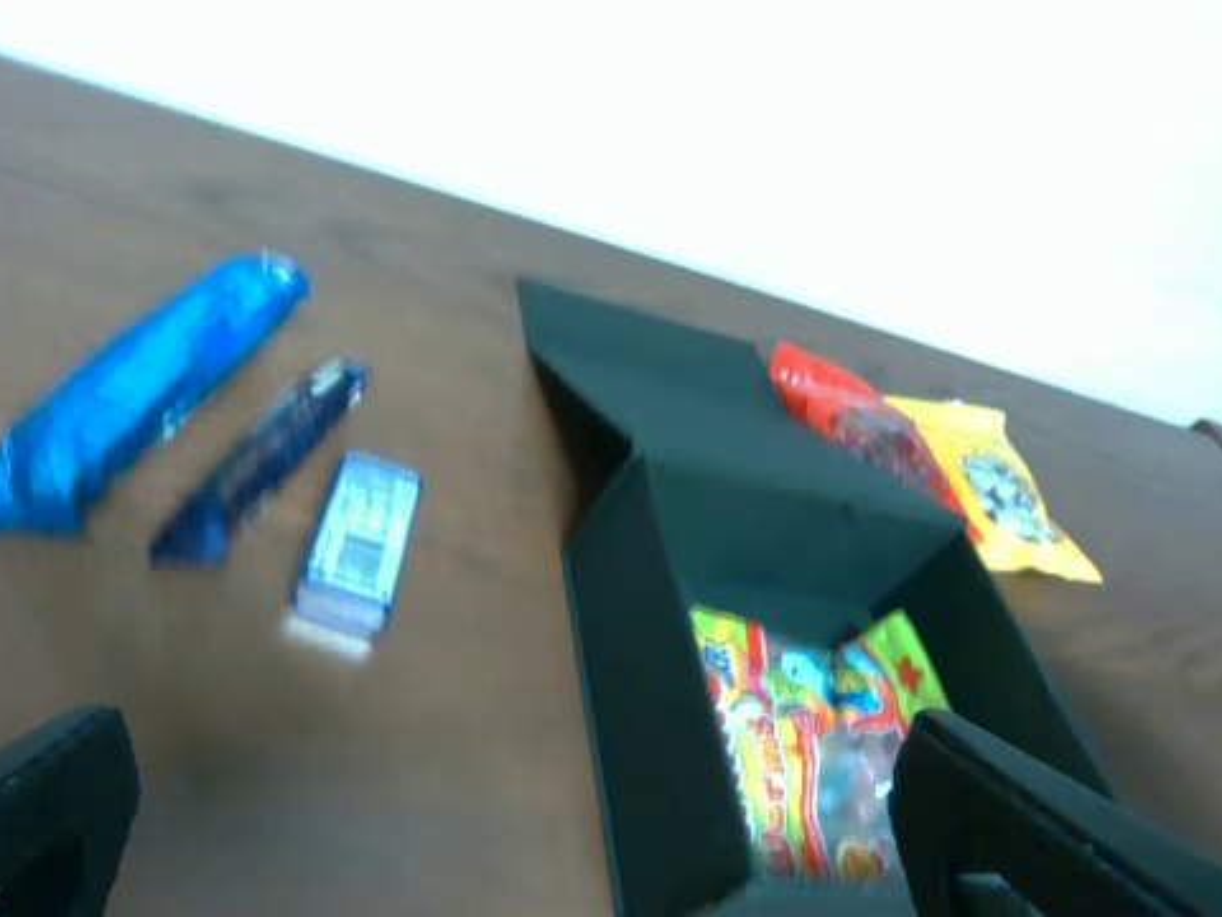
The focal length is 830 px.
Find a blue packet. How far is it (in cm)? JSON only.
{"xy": [120, 406], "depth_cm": 32.9}
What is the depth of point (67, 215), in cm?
44.9
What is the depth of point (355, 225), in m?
0.549
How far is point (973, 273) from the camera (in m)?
0.746
